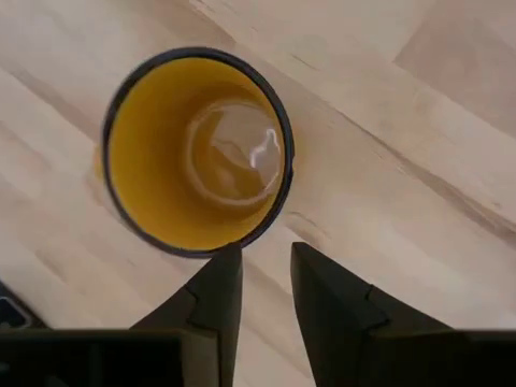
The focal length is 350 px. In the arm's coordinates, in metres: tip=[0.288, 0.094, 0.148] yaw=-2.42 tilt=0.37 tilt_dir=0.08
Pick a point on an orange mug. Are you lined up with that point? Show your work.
Orange mug: at (196, 146)
Going straight down, the gripper lands at: (318, 191)
Error right in the picture ≈ -0.096 m
Error up in the picture ≈ 0.033 m
Picture right, in the arm's axes = (cos(yaw), sin(yaw)) = (cos(-2.42), sin(-2.42)) = (-0.751, -0.661)
Picture up, in the arm's axes = (-sin(yaw), cos(yaw)) = (0.661, -0.751)
Move = error right · picture right + error up · picture up = -0.096 · (-0.751, -0.661) + 0.033 · (0.661, -0.751) = (0.094, 0.039) m
Target = tip + move = (0.288, 0.094) + (0.094, 0.039) = (0.382, 0.133) m
Distance to move = √(0.094² + 0.039²) = 0.102 m
Lined up (within 0.02 m)? 0.102 ≥ 0.02, so no
